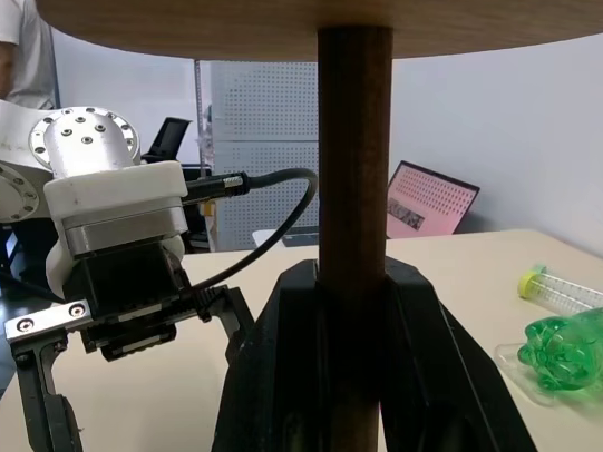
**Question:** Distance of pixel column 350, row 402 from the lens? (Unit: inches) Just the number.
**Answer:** 3

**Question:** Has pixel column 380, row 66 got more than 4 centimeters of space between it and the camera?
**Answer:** yes

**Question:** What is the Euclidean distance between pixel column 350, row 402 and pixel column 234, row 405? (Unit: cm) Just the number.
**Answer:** 3

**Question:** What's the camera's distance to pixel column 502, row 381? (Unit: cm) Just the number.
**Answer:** 6

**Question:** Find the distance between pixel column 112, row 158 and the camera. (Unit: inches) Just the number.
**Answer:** 9

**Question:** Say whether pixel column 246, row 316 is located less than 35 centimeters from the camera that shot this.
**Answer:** yes

